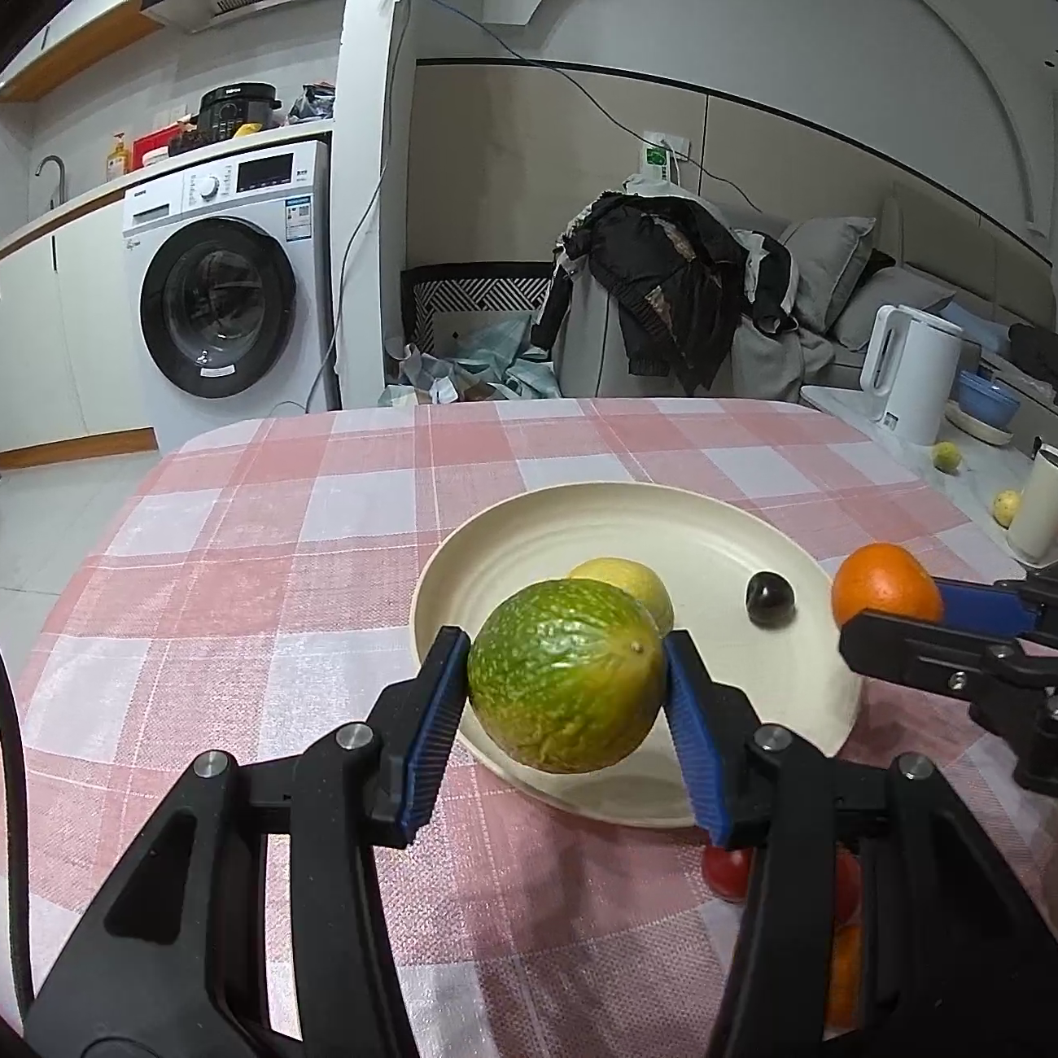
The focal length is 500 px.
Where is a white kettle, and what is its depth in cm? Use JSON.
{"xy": [913, 351], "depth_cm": 66.0}
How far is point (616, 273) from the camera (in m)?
0.949
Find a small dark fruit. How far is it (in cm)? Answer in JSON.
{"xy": [769, 601], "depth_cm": 21.9}
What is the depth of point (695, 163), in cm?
144.3
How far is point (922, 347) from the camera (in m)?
0.647
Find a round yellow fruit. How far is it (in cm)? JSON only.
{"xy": [642, 582], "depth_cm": 18.2}
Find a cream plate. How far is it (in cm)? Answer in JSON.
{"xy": [706, 548], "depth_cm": 27.0}
